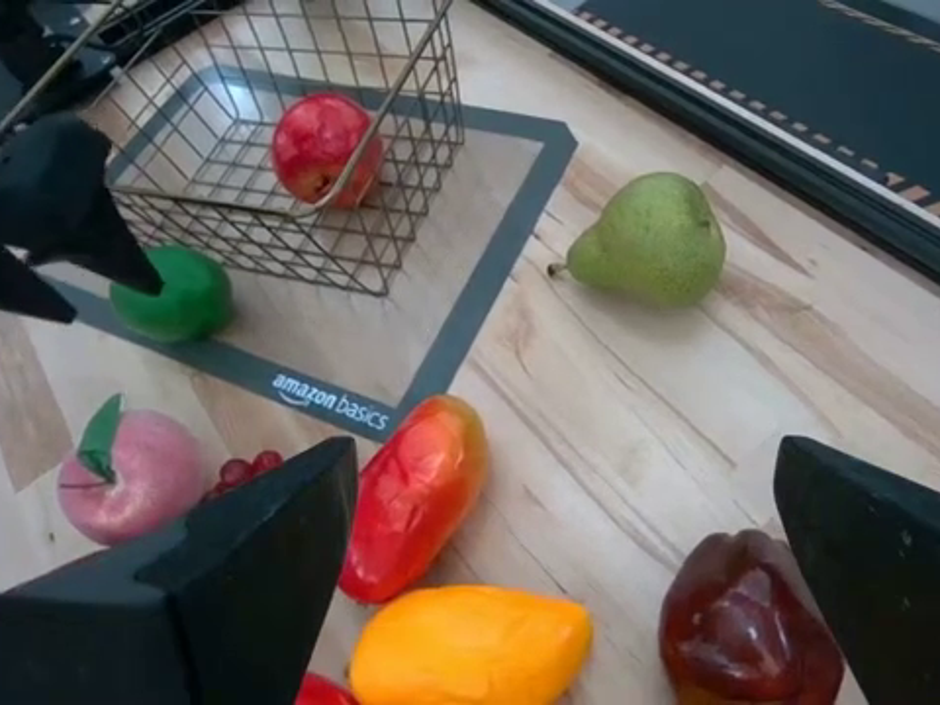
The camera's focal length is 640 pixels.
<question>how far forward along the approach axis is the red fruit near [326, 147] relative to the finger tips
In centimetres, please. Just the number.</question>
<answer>35.8</answer>
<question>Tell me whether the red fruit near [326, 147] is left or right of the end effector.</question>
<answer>left</answer>
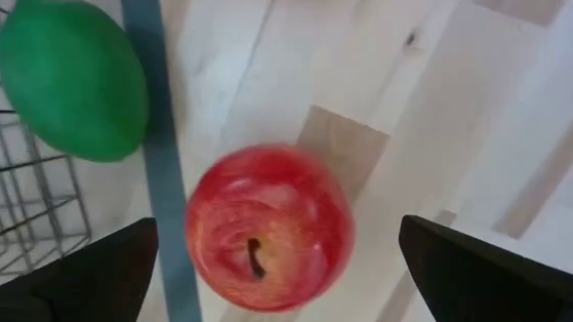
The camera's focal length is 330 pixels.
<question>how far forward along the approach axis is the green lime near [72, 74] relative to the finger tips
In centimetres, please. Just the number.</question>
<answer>5.6</answer>
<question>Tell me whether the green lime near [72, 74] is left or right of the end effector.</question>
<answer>left</answer>
